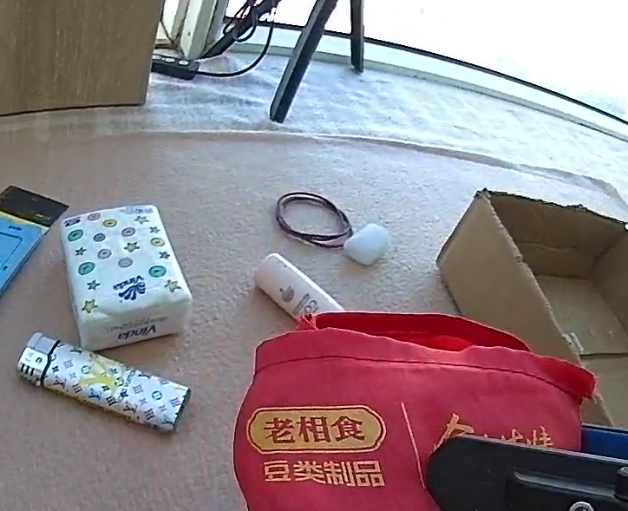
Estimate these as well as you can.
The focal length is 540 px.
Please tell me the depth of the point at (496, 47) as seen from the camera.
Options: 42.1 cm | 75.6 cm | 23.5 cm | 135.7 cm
75.6 cm
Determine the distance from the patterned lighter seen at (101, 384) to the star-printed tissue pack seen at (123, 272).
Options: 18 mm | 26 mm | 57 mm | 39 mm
57 mm
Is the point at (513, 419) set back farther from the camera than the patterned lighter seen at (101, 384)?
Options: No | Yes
No
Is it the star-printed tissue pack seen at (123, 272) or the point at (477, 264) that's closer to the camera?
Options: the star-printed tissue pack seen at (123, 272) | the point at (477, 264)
the star-printed tissue pack seen at (123, 272)
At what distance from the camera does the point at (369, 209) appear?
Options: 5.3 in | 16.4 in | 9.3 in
16.4 in
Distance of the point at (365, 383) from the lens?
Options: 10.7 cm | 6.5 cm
10.7 cm
